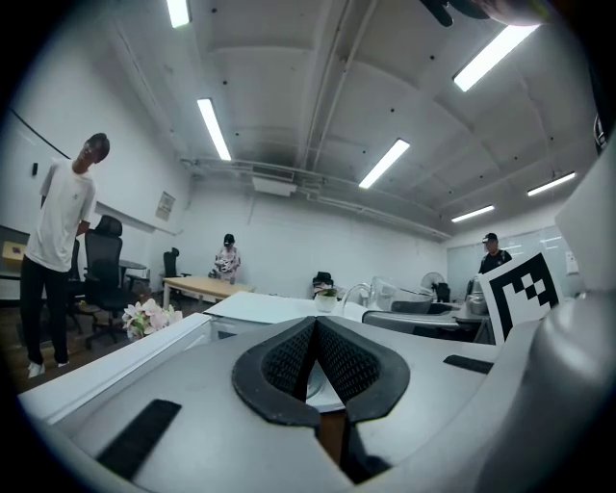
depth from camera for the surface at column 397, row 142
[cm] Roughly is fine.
Maybe 153 cm.
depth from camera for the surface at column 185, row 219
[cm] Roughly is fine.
Maybe 303 cm.
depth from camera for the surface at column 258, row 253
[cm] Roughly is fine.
Maybe 329 cm.
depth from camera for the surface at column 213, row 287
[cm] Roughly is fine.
Maybe 164 cm.
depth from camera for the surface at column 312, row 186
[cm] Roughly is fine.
Maybe 325 cm.
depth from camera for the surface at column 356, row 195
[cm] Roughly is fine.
Maybe 389 cm.
